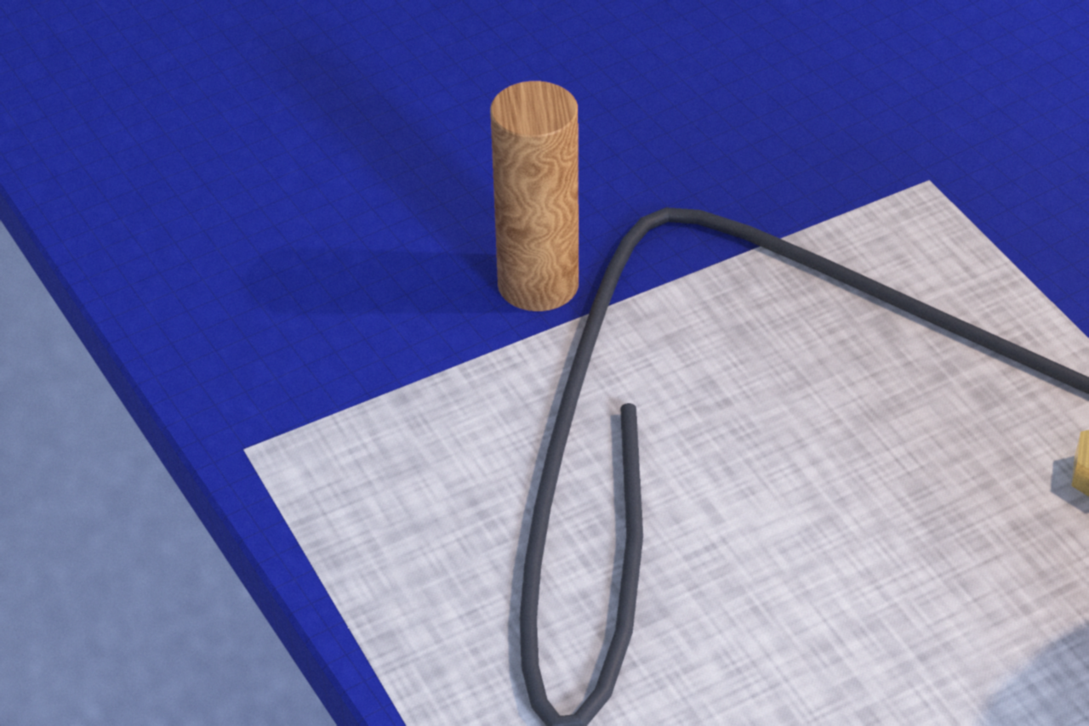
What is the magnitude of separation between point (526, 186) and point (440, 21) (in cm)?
20.2

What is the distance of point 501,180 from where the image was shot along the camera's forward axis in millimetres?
804

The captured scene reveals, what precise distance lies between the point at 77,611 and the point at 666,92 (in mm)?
1008

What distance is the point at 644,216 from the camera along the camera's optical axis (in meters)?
0.88

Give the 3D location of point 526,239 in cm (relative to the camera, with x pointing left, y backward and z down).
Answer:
(0.7, -81.8, -4.7)

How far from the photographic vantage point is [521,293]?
840 millimetres

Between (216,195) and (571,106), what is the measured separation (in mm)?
181

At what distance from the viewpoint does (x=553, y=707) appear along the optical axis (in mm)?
711

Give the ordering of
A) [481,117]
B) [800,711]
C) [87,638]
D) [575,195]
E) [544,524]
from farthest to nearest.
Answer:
[87,638] → [481,117] → [575,195] → [544,524] → [800,711]

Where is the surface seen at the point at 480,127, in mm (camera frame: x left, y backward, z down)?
(27, -924, -101)

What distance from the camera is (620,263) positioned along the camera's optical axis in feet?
2.81

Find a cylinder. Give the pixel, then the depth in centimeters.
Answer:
[536,194], 80.1 centimeters

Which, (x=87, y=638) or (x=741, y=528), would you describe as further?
(x=87, y=638)

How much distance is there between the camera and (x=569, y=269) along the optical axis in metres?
0.84

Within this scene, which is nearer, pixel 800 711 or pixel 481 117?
pixel 800 711

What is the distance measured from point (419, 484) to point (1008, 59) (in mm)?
348

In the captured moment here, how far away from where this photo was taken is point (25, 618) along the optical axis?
1.78 metres

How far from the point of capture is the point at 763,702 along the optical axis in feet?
2.35
